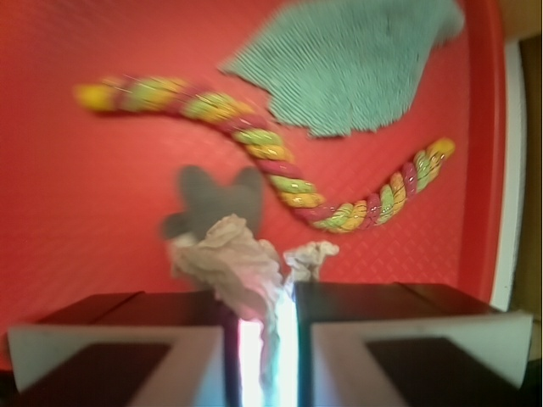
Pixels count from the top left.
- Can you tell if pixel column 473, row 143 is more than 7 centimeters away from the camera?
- yes
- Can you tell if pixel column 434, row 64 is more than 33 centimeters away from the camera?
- no
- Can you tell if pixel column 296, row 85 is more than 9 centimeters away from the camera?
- yes
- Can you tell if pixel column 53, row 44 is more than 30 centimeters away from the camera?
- no
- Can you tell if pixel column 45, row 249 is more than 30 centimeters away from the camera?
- no
